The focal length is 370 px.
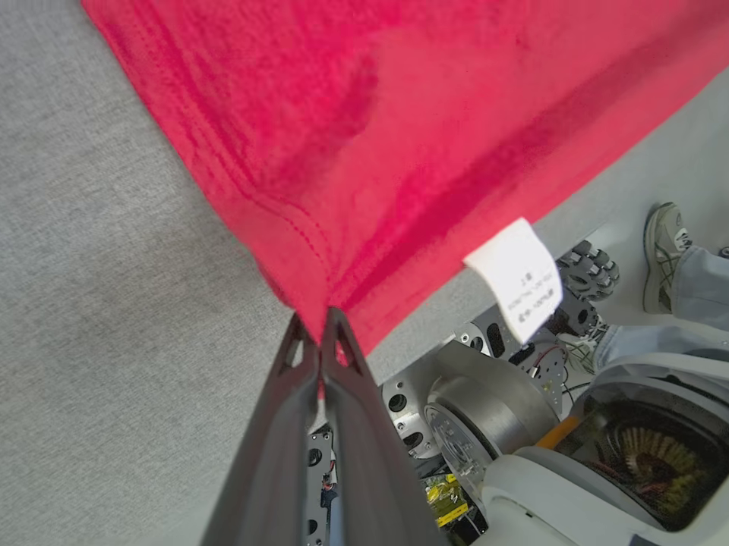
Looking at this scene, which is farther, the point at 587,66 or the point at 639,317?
the point at 639,317

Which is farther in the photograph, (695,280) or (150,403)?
(695,280)

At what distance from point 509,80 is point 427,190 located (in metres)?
0.074

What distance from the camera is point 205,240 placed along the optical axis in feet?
0.490

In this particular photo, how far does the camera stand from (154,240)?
0.140 m

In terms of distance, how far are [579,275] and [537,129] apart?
1.452 feet

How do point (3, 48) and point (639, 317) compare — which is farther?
point (639, 317)

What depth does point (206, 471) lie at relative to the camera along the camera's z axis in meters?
0.180

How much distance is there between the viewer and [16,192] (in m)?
0.115

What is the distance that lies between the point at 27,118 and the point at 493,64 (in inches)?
7.80

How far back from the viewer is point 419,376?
0.504 metres

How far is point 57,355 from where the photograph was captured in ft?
0.442

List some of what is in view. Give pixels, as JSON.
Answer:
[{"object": "white care label", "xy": [518, 280]}]

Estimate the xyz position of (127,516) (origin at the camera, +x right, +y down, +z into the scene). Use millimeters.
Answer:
(-113, 117, 167)

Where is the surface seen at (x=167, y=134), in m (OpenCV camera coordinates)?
(-0.072, -0.051, 0.129)

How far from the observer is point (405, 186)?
0.174m

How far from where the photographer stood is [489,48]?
18.2 cm

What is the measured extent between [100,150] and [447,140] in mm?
148
